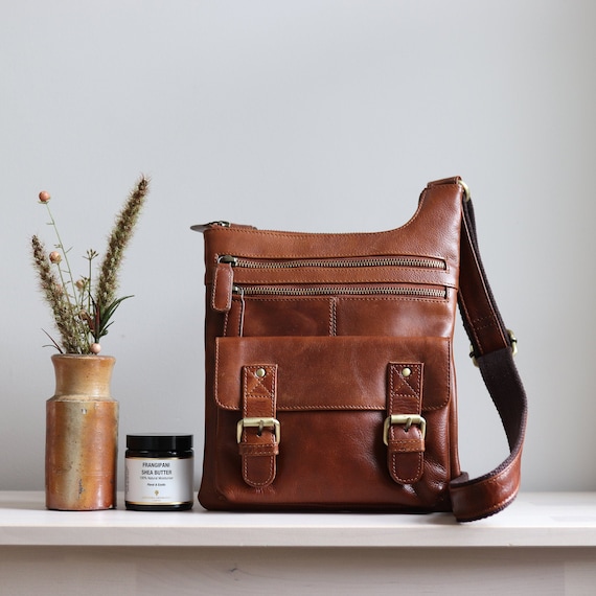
Q: Who is nearer to the camera, the black jar lid or the point at <143, 404>? Use a full sentence.
A: Of the point at <143, 404> and the black jar lid, the one nearer the lens is the black jar lid.
Q: From where this photo was taken, how far away is the tan leather crossbody bag in cm? Use a full sentence.
A: By my estimate, the tan leather crossbody bag is 113.9 cm from the camera.
Q: How far is the amber glass jar seen at <159, 473> away from the brass buckle seen at <510, 340> in cm? Use a full sentence.
A: The estimated distance from the brass buckle seen at <510, 340> to the amber glass jar seen at <159, 473> is 34.7 cm.
Q: Identify the one closer to the camera: the point at <447, 416> or the point at <187, 135>. Use a full sentence.
A: Weighing the point at <447, 416> against the point at <187, 135> for camera distance, the nearer is the point at <447, 416>.
